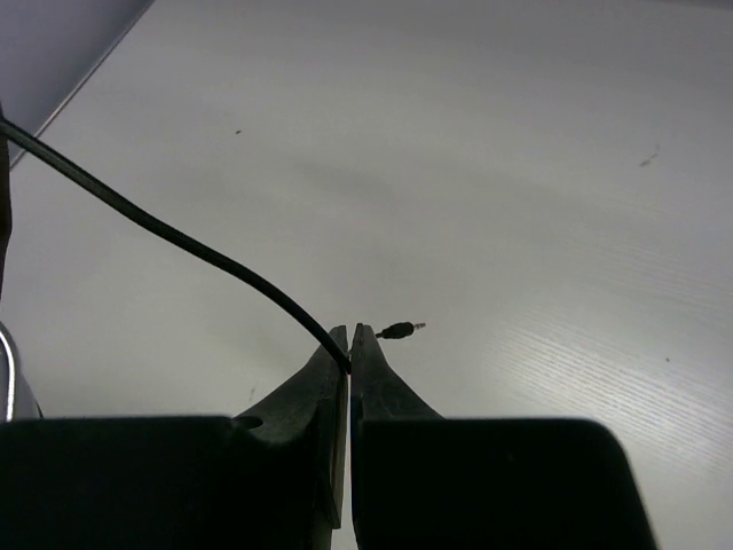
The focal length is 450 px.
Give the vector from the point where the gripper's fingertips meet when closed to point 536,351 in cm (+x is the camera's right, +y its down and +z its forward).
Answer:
(13.0, 3.5, 18.6)

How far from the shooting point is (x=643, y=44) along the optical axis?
16.73 inches

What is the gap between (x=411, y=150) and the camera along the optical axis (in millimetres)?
430

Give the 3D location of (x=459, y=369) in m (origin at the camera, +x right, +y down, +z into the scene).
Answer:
(0.069, 0.069, 0.341)

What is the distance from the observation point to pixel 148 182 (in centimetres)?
48.6

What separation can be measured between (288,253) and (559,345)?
0.240 metres

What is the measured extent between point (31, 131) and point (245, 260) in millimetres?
424

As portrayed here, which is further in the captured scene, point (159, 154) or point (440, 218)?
point (159, 154)

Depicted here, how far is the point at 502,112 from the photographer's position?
0.426 metres

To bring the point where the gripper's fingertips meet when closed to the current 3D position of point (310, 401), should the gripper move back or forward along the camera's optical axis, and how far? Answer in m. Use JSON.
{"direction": "back", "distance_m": 0.064}

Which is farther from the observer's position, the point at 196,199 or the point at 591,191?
the point at 196,199

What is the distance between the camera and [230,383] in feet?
1.231

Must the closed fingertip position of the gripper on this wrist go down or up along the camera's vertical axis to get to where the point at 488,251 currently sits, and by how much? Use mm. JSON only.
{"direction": "up", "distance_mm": 41}

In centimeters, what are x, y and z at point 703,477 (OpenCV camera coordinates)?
(21.2, 12.6, 28.3)

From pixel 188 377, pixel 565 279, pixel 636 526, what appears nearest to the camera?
pixel 636 526

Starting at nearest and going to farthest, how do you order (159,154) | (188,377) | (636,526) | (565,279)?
1. (636,526)
2. (565,279)
3. (188,377)
4. (159,154)

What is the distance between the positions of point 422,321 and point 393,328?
0.024m

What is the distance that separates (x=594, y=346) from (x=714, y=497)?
0.111 meters

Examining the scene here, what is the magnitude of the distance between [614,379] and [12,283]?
1.881 feet

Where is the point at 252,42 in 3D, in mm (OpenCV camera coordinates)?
(-141, -284, 543)

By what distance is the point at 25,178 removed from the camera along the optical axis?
53.2 centimetres

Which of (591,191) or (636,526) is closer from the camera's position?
(636,526)

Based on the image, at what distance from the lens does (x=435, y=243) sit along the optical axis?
38.7 centimetres

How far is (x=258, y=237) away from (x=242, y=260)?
0.087ft

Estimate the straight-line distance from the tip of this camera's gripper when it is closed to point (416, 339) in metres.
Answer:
0.214

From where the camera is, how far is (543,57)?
443 mm

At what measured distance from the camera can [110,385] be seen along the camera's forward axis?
1.307ft
